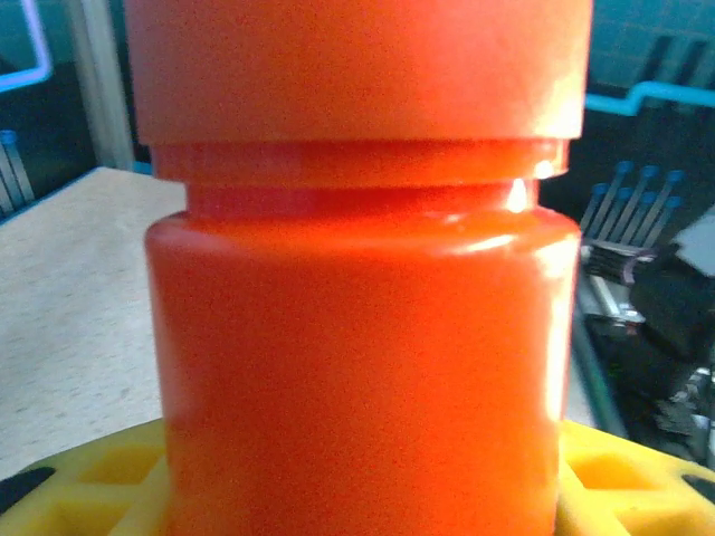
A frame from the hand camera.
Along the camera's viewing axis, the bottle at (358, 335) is 4.5cm out.
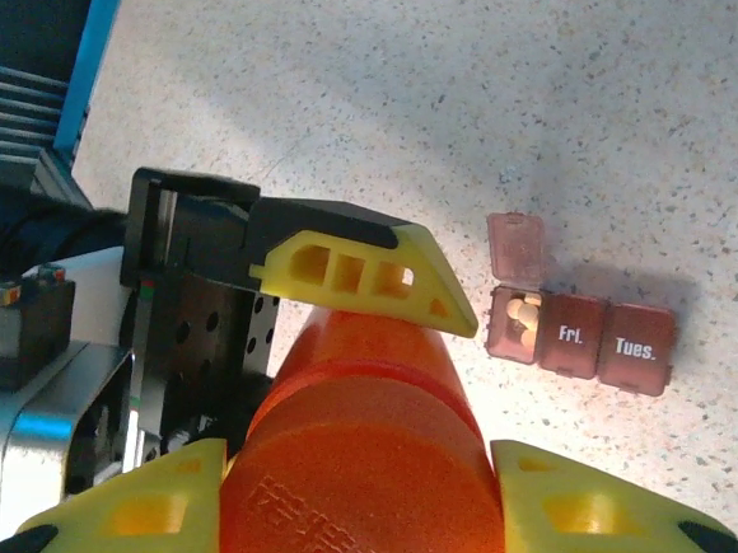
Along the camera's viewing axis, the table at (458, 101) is 29.6cm out.
